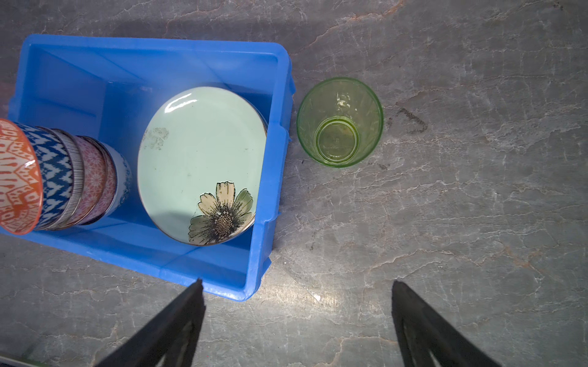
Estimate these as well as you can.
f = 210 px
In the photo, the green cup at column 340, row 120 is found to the right of the gripper.
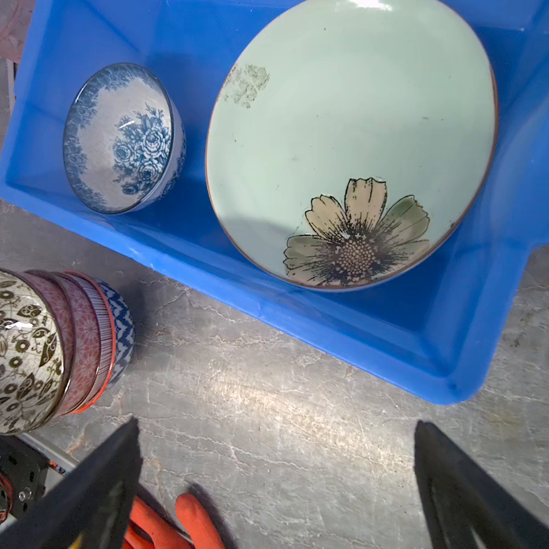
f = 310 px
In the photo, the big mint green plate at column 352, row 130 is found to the right of the gripper.
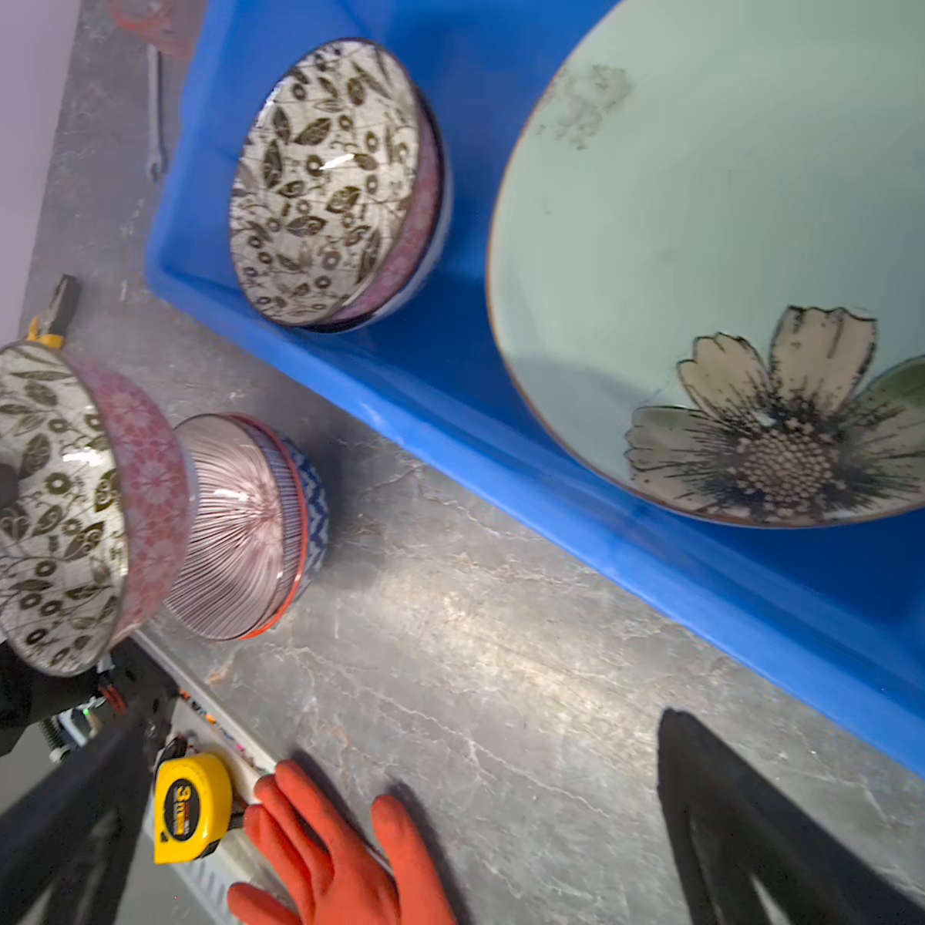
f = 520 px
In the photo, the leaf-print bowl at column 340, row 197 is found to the left of the gripper.
